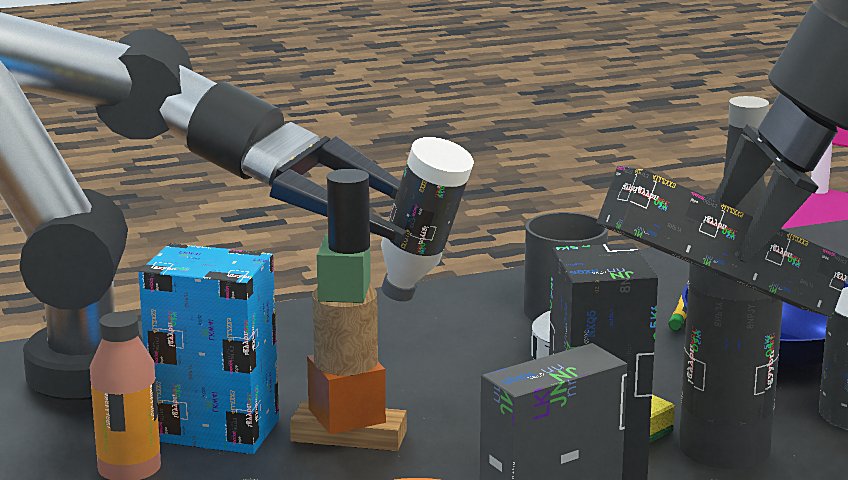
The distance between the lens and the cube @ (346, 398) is 1.42 m.
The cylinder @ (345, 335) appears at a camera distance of 1.40 m.
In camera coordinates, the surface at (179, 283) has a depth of 1.39 m.
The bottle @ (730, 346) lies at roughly 1.37 m from the camera.
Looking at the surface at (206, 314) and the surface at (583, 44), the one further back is the surface at (583, 44).
